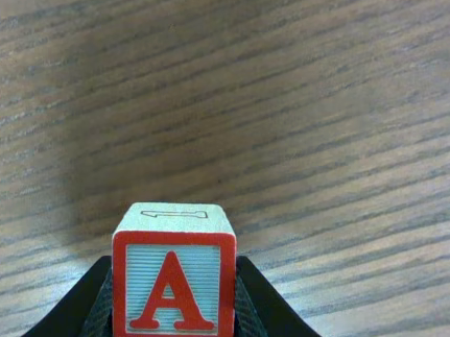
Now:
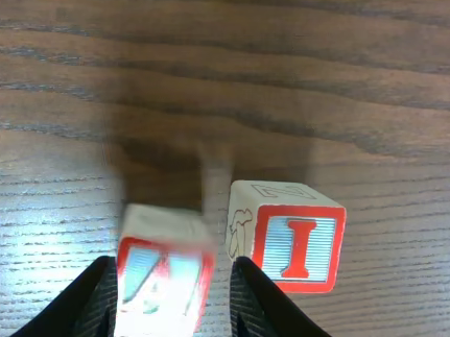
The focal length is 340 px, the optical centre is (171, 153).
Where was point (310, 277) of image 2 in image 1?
moved
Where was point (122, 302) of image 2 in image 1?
out of view
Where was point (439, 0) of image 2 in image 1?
out of view
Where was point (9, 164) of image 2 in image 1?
out of view
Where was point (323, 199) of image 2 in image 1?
moved
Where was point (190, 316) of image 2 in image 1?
out of view
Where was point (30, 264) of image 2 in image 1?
out of view
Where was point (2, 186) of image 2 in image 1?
out of view
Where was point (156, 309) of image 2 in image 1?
out of view
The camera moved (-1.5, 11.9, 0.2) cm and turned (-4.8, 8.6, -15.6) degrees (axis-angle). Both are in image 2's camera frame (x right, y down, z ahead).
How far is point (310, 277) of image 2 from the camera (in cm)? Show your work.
Same point in image 1: it moved, so can't triangulate
Estimated depth ~ 11.1 cm
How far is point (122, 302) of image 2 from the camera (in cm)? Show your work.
Same point in image 1: out of view, so can't triangulate
Estimated depth ~ 10.7 cm
